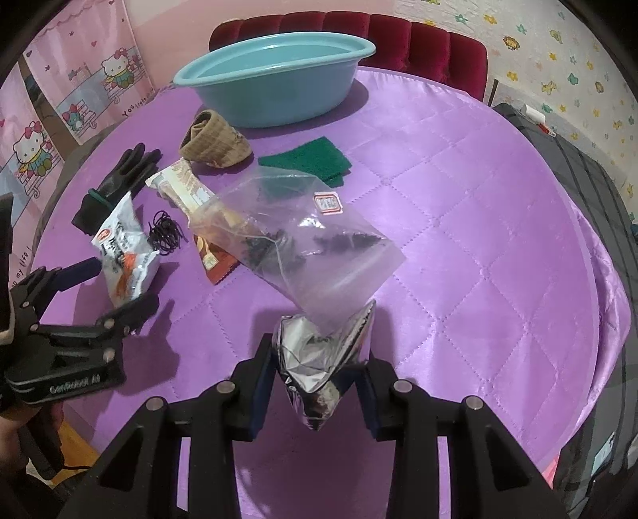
the crumpled silver foil packet at (314, 359) depth estimate = 0.091 m
the quilted purple cloth at (459, 207) depth = 0.186 m
larger camera distance the surface at (397, 313) or the surface at (202, 196) = the surface at (202, 196)
depth at the surface at (309, 368) = 0.088 m
